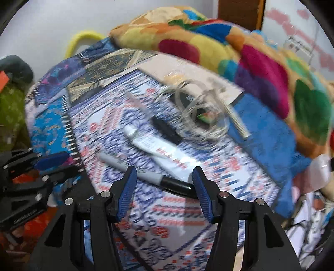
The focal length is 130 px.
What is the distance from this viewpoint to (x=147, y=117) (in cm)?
17.2

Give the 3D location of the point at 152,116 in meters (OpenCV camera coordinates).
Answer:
(-0.014, -0.028, 0.164)

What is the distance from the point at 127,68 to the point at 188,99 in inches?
6.83

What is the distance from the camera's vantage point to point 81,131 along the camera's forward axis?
6.74 inches

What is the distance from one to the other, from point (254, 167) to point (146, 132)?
141mm

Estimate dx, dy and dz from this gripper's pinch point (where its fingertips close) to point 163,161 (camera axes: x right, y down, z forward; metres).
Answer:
(-0.001, -0.012, 0.007)

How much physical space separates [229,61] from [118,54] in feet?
1.036

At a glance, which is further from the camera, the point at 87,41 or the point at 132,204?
the point at 87,41

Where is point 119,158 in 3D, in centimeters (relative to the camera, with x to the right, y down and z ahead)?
(-5.2, 2.4, 14.5)

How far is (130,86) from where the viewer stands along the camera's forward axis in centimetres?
21.3

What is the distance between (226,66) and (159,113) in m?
0.207

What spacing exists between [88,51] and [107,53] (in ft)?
0.528

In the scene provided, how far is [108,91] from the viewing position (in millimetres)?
213

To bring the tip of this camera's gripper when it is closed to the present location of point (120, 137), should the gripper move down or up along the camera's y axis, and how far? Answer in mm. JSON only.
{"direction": "up", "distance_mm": 37}

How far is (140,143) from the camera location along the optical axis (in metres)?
0.142

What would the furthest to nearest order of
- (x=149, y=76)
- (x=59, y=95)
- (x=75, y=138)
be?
1. (x=59, y=95)
2. (x=149, y=76)
3. (x=75, y=138)

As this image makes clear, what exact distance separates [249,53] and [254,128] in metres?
0.202

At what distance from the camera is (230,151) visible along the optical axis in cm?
13.7

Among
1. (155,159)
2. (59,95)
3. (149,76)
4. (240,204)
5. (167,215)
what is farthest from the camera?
(59,95)

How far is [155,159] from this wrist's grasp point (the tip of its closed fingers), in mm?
19

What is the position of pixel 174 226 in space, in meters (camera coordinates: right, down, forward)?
(0.011, 0.086, 0.103)

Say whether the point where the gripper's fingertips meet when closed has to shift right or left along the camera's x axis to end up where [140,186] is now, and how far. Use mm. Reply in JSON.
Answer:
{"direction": "left", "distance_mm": 24}

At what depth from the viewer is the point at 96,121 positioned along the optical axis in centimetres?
17.9

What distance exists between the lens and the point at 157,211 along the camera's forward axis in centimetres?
11.3

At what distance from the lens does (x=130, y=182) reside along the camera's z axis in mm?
98

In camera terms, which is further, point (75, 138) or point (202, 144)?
point (75, 138)

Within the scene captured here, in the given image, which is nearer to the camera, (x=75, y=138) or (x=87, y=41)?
(x=75, y=138)
